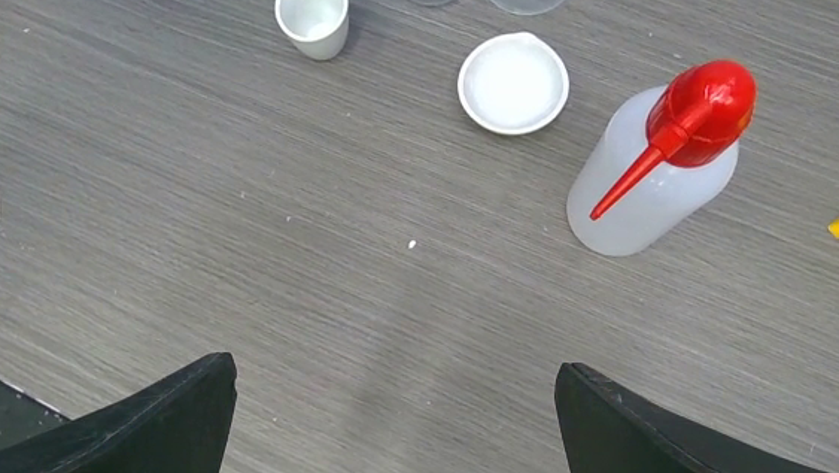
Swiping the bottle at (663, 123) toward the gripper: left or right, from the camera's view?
Left
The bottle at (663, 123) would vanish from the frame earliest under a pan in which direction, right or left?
Left
